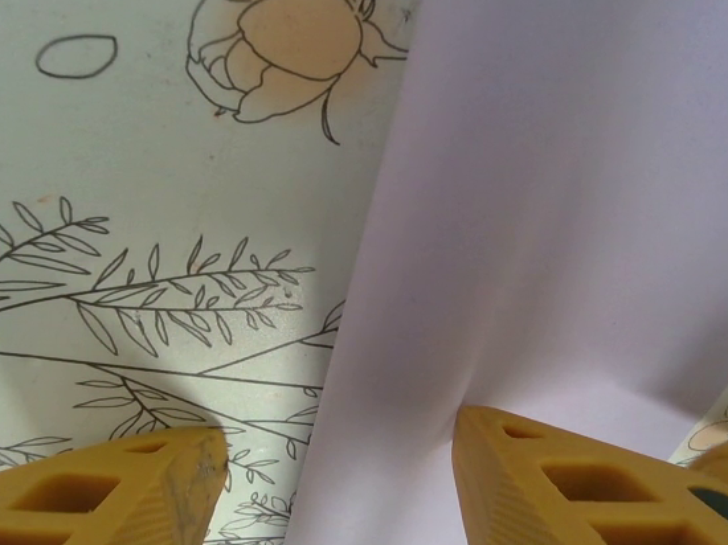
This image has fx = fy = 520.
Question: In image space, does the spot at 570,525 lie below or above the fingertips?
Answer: The spot at 570,525 appears below the fingertips in the picture.

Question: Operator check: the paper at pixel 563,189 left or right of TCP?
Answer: Should be right.

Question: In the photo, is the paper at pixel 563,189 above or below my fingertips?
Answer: In the photo, the paper at pixel 563,189 is above the fingertips.

